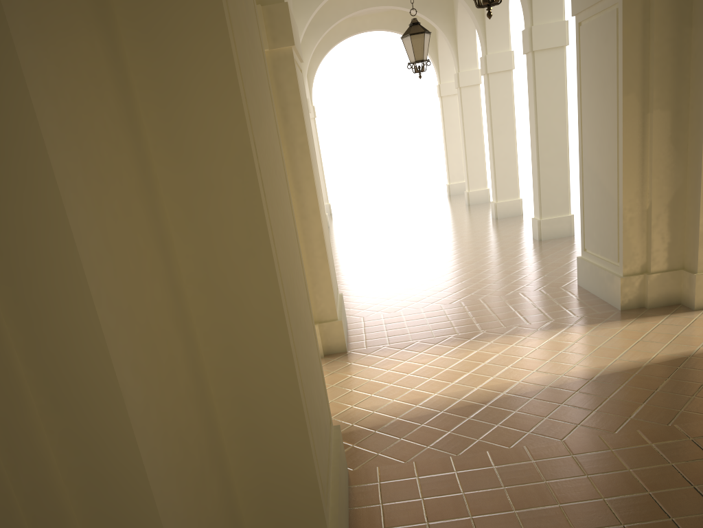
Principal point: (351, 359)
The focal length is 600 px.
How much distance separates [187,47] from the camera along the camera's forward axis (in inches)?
101

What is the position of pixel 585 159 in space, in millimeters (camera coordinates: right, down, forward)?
(3166, -2709, 8118)

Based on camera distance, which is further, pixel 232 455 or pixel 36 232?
pixel 232 455

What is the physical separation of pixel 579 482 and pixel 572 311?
13.4 feet

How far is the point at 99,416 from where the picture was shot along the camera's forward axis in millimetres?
2061

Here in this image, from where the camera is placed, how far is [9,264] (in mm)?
1884

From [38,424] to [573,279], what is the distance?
28.5 feet

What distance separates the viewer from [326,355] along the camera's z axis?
7.75 metres

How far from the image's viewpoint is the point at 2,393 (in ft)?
6.16

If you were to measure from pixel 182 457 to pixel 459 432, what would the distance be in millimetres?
3195

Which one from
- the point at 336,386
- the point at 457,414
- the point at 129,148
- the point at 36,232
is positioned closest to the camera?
the point at 36,232

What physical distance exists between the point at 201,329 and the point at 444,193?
22893mm

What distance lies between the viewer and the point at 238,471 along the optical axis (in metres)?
3.27

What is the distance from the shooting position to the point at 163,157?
2722 millimetres

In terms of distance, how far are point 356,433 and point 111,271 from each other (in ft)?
12.1

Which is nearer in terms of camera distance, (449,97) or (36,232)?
(36,232)

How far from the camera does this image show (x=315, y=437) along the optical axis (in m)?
3.48

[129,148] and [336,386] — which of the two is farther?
[336,386]

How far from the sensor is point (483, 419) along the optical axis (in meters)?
5.41

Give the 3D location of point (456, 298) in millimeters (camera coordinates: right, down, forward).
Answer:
(1631, -948, 9303)

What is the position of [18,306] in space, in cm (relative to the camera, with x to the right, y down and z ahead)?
(-107, -17, 193)

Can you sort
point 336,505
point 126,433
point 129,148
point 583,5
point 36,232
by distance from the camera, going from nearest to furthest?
1. point 36,232
2. point 126,433
3. point 129,148
4. point 336,505
5. point 583,5

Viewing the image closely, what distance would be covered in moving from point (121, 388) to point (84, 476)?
0.37 meters
